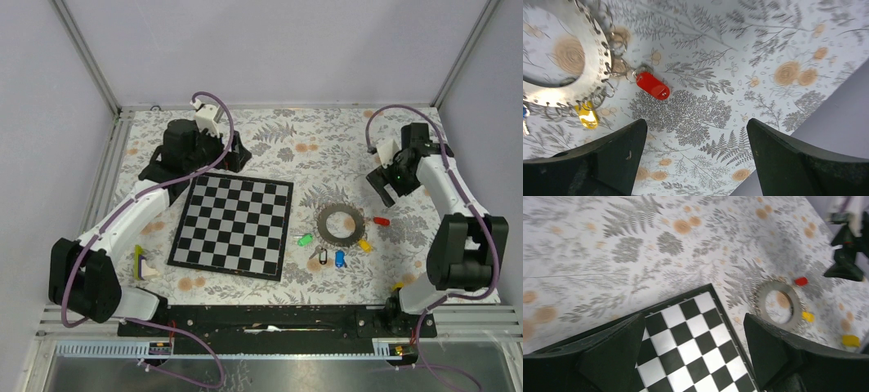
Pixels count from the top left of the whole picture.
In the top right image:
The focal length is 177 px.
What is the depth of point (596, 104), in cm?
23.1
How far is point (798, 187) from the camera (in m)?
0.073
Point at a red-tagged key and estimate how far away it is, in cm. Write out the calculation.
Pixel: (652, 85)
Edge pixels: (638, 75), (668, 96)
Span in pixels = √((668 - 638)² + (96 - 75)²) = 37 px
Actual span ≈ 4.9 cm
Depth = focal length · actual span / span in pixels = 177 · 4.9 / 37 = 23.4 cm
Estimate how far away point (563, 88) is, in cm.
20.6
